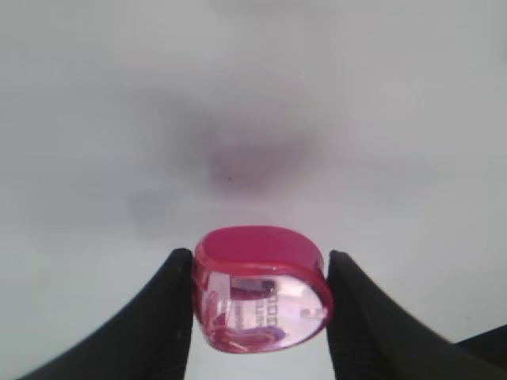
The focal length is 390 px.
| the pink pencil sharpener breadth | 4 cm. |
| the pink pencil sharpener z-depth | 10 cm. |
